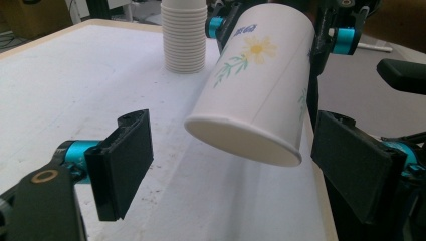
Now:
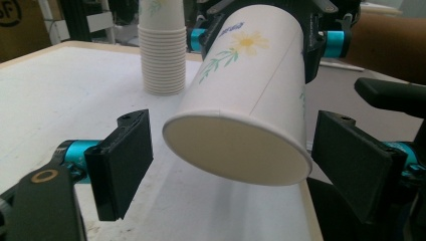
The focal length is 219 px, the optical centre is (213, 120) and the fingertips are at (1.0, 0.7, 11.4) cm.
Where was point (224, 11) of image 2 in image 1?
[242, 0]
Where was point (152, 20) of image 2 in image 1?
out of view
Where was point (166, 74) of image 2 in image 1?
[187, 53]
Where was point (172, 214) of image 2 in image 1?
[194, 180]
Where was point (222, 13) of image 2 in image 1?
[239, 2]
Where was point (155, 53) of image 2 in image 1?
[177, 32]
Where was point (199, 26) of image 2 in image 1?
[217, 14]
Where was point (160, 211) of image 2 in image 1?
[184, 176]
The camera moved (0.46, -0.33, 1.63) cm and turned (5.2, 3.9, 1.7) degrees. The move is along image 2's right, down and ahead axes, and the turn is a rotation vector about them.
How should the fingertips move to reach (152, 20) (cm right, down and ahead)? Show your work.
In image 1: out of view, so can't triangulate
Depth by eye: about 29.9 cm
Right of the camera: about -8.4 cm
Down from the camera: about -13.8 cm
Offset = (right, down, depth) - fingertips = (-8.4, -13.8, 29.9) - (1.0, 0.7, 11.4) = (-9.4, -14.5, 18.5) cm
Would closing now pinch that exact spot? no
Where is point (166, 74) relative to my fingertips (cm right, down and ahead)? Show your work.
In image 1: (187, 53)
Lens distortion: small
Without the rotation = (187, 53) rotated by (-5.2, -3.9, -1.7) degrees = (171, 75)
Parallax in x = 171 - 166 = 5 px, too small to triangulate
Depth by eye: about 33.7 cm
Right of the camera = (x - centre x) * depth / focal length = (166 - 213) * 33.7 / 219 = -7.2 cm
Down from the camera = (y - centre y) * depth / focal length = (74 - 120) * 33.7 / 219 = -7.1 cm
Offset = (right, down, depth) - fingertips = (-7.2, -7.1, 33.7) - (1.0, 0.7, 11.4) = (-8.2, -7.8, 22.3) cm
Would closing now pinch that exact spot? no
